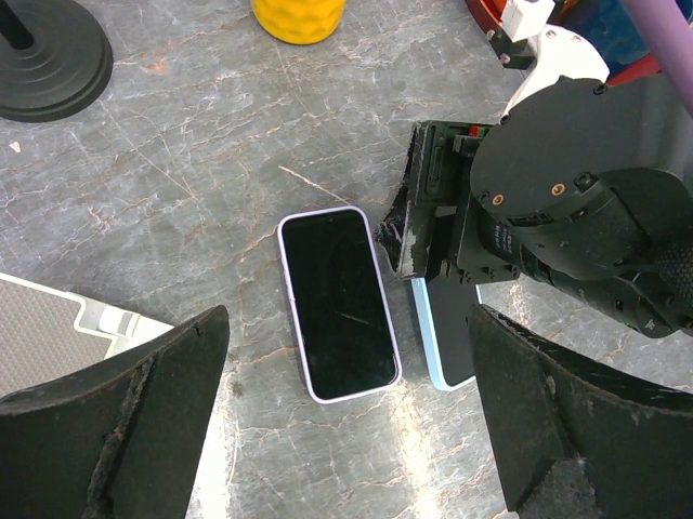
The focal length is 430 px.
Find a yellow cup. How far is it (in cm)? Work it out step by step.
Position in the image: (301, 22)
Endpoints: (259, 22), (338, 22)
Apparent size = 338 - 259 = 79 px
Actual size ≈ 7.0 cm
Depth = focal length × actual size / apparent size = 430 × 7.0 / 79 = 38.1 cm
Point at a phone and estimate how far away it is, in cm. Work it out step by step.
Position in the image: (342, 323)
Endpoints: (320, 211), (357, 396)
Apparent size = √((357 - 320)² + (396 - 211)²) = 189 px
Actual size ≈ 14.9 cm
Depth = focal length × actual size / apparent size = 430 × 14.9 / 189 = 33.9 cm
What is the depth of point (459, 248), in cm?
25.4
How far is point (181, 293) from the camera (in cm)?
32.5
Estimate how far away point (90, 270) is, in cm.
31.5
